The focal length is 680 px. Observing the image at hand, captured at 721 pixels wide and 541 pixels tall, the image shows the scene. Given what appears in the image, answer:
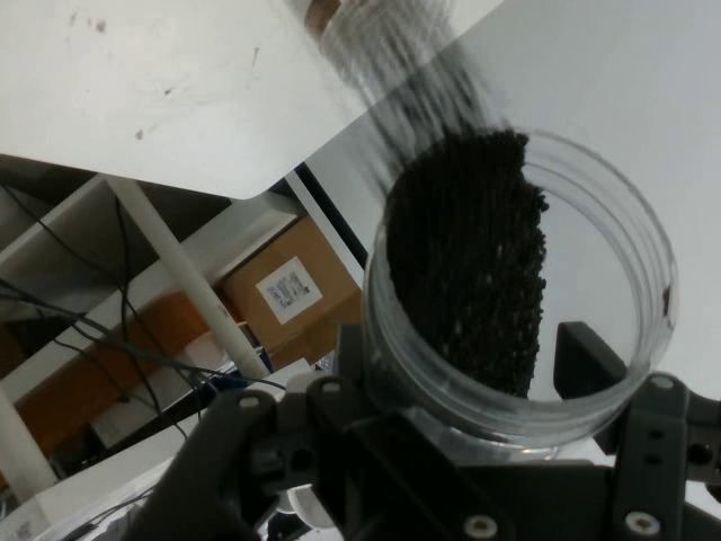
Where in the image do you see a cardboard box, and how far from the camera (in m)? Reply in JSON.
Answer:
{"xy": [299, 287], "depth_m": 1.278}

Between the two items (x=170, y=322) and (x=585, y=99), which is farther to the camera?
(x=170, y=322)

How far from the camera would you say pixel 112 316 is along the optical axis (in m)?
1.203

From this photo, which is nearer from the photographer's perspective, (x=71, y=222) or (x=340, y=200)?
(x=340, y=200)

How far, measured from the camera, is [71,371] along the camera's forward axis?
120.9cm

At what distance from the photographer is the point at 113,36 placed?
1.267 ft

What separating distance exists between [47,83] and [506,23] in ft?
1.890

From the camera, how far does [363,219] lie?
0.904 m

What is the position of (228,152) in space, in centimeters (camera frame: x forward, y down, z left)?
(62.0, -10.6, 12.2)

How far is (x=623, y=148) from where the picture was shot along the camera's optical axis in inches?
31.16

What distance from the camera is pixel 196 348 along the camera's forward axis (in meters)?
1.171

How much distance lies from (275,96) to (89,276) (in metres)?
1.036

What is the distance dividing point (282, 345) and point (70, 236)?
445 mm

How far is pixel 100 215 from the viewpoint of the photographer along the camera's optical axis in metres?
1.279

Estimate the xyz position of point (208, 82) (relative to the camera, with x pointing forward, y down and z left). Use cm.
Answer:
(49.4, -13.5, 11.0)

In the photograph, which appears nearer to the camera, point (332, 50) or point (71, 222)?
point (332, 50)

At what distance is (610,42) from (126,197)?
0.779 meters

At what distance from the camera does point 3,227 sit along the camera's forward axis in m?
1.411
